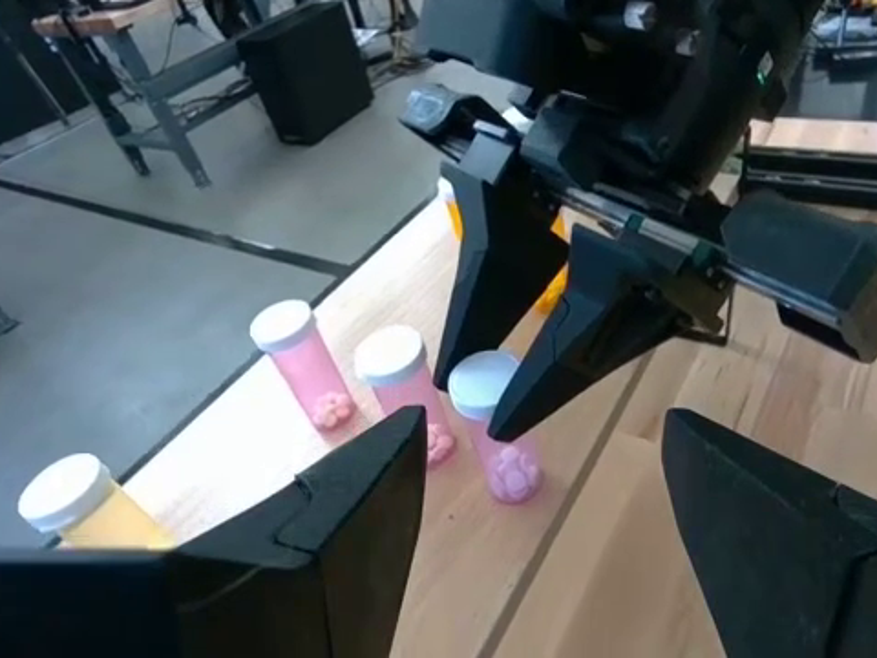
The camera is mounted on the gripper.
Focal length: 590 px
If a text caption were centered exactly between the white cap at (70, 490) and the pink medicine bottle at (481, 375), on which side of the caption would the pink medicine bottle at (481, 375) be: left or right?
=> right
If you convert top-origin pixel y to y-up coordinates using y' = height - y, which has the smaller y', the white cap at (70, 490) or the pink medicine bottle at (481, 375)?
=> the white cap
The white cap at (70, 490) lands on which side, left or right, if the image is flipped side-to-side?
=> right
